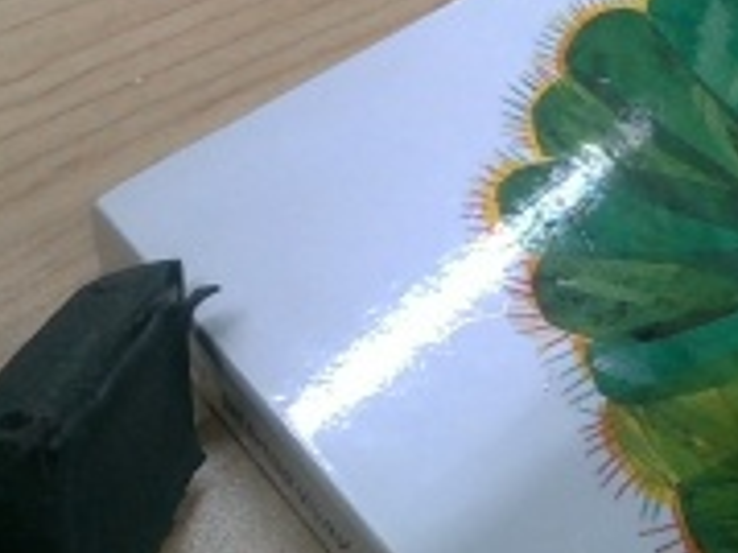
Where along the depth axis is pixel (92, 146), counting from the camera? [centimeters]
roughly 13 cm

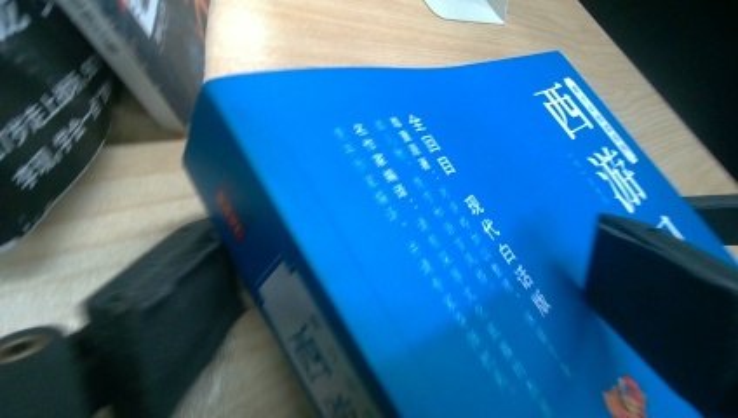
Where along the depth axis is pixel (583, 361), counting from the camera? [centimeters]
roughly 8 cm

